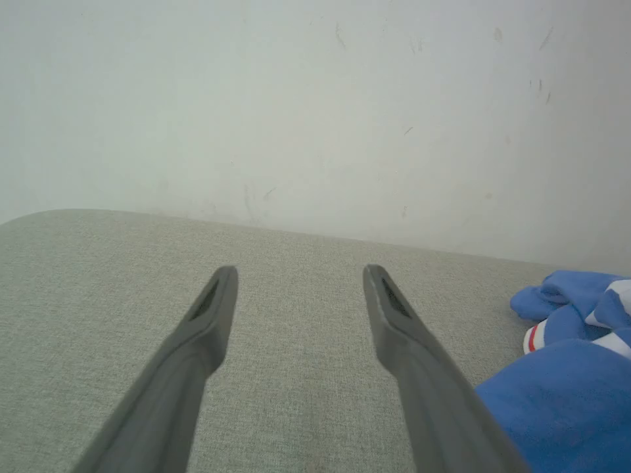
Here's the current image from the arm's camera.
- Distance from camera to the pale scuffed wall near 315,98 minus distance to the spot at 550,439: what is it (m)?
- approx. 0.306 m
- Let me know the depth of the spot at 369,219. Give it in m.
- approx. 0.560 m
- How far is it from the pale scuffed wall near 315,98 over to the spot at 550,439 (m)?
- approx. 0.441 m
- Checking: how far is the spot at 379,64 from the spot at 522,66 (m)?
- approx. 0.190 m
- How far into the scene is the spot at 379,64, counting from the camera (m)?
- approx. 0.435 m
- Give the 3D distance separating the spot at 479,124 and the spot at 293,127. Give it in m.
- approx. 0.271 m
